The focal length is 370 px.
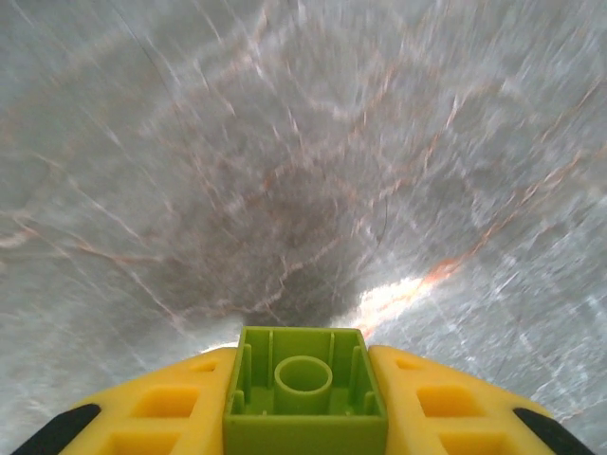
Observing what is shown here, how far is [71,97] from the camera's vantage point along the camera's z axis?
9.5 centimetres

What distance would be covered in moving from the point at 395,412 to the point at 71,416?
56mm

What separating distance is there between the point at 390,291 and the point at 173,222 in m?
0.069

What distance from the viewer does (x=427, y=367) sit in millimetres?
79

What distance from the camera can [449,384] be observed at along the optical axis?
71mm

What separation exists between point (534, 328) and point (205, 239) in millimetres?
115

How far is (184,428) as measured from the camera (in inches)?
2.26

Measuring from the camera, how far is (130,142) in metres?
0.099

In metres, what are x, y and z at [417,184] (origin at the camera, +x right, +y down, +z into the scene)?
(0.035, -0.013, 0.111)

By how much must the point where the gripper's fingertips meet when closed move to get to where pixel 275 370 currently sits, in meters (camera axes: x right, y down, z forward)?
(-0.007, 0.003, 0.004)

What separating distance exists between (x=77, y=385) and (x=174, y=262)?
5.0 centimetres

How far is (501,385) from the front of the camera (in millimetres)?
132

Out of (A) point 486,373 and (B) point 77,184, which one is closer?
(B) point 77,184

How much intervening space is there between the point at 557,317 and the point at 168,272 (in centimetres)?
13.0

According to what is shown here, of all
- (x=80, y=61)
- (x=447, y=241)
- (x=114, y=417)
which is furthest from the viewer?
(x=447, y=241)

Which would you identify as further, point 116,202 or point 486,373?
point 486,373

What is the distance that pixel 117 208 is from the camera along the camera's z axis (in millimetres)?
103

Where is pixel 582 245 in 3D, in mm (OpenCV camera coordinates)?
(94, 6, 122)

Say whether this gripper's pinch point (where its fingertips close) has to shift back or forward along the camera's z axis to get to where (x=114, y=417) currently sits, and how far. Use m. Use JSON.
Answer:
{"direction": "back", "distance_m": 0.033}

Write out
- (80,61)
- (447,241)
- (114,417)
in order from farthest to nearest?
(447,241), (80,61), (114,417)

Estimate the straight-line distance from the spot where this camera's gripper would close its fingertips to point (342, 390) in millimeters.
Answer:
13

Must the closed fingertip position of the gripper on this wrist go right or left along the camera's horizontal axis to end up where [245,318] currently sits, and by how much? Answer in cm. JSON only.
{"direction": "left", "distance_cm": 1.8}

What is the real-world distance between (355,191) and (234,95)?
0.043m

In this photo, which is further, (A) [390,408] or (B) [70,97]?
(B) [70,97]

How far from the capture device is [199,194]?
0.104m

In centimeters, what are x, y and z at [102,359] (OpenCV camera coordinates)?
(-6.0, 4.0, 11.2)

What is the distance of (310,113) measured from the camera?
103 mm
